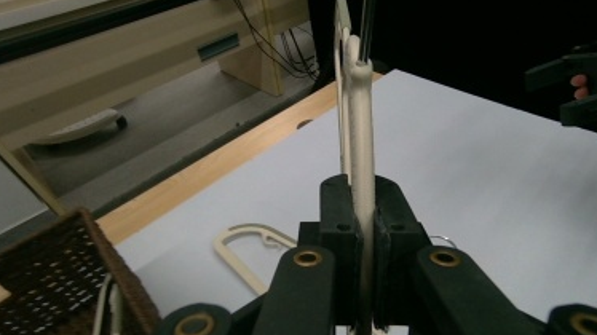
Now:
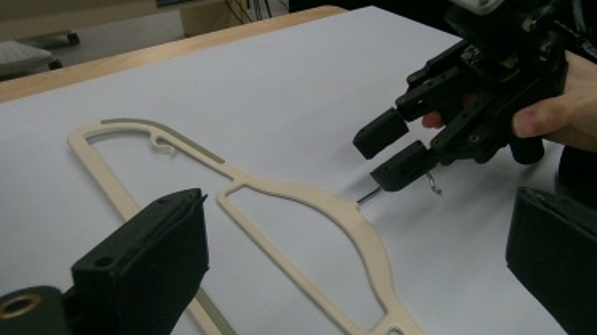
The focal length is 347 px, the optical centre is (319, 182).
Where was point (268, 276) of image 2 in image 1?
hidden
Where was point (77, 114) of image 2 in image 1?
[208, 221]
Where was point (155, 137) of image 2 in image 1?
[265, 237]
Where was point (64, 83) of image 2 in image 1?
[184, 189]
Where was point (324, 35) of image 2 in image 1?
hidden
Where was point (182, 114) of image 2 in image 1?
[276, 211]
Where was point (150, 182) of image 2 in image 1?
[272, 272]
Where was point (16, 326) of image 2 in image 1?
on the gripper
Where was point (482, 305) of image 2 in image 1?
out of view
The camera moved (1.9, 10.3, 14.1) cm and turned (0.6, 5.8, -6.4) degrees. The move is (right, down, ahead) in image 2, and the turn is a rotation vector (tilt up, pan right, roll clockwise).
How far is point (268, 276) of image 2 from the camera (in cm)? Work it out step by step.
In image 1: hidden, so can't triangulate
Depth by eye ~ 21.2 cm
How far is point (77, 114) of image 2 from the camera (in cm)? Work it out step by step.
In image 1: (208, 221)
Lens distortion: small
Corrected for the turn = (208, 221) rotated by (-0.6, -5.8, 6.4) degrees = (164, 211)
Parallax in y = 211 - 114 = 97 px
Pixels from centre = 211 - 182 = 29 px
Depth = (focal length * move down - pixels from centre * move ahead) / parallax = (347 * 10.3 - 29 * 14.1) / 97 = (3574.1 - 408.9) / 97 = 3165.2 / 97 = 32.6 cm
